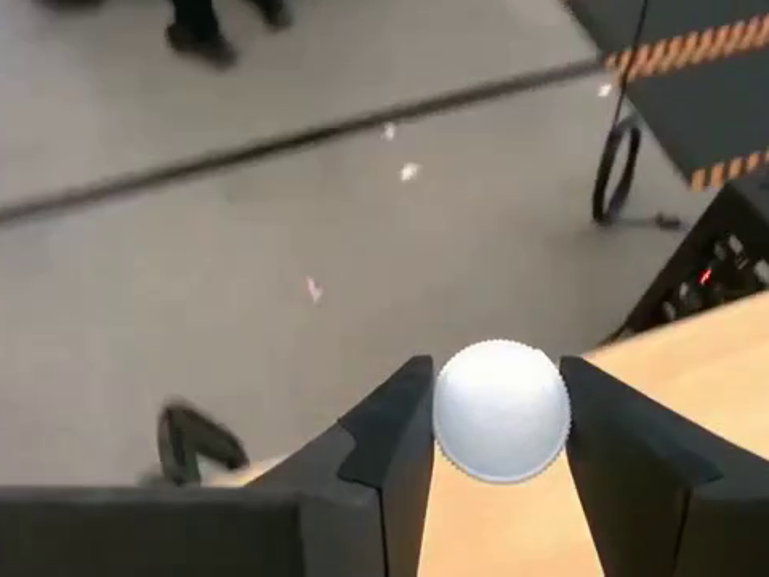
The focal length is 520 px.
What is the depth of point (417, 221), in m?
1.51
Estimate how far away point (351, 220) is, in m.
1.52
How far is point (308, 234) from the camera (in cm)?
149.4
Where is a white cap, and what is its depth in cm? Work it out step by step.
Location: (500, 409)
Edges: (501, 340), (501, 483)
Span in the image = 483 - 340 = 143 px
Actual span: about 2.6 cm
Distance from the camera = focal length * actual span / span in the image = 520 * 2.6 / 143 = 9.5 cm
